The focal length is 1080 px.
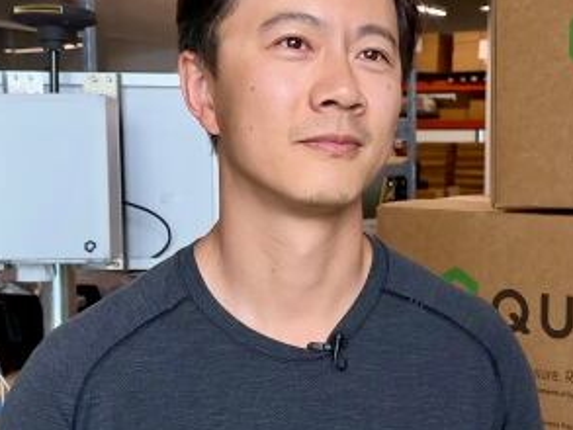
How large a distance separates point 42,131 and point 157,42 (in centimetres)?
732

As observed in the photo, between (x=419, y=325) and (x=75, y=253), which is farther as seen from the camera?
(x=75, y=253)

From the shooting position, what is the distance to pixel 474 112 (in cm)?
714

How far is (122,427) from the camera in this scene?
0.90 m

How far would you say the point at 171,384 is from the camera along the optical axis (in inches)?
36.3

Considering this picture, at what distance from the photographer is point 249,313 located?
3.18ft

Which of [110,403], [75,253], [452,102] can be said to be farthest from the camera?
[452,102]

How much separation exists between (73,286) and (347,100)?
143cm

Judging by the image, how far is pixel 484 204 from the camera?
1.77 meters

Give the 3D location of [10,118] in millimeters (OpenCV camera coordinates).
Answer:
(-485, -170, 2032)

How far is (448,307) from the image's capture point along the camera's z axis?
1.02 metres

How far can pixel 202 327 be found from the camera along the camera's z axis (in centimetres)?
95

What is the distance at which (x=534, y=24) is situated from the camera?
5.08ft

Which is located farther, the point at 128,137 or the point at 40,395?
the point at 128,137

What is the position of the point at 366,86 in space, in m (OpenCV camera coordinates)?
(0.07, -0.11, 0.96)

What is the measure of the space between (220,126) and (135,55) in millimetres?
8287

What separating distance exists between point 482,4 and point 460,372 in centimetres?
1188

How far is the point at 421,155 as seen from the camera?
7.68m

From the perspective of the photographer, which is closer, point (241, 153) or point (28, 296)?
point (241, 153)

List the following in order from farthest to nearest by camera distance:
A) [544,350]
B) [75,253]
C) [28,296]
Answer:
[28,296], [75,253], [544,350]

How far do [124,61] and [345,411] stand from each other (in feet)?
27.4

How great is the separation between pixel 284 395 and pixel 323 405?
35mm

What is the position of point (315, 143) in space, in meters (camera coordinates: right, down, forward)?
(0.03, -0.06, 0.93)
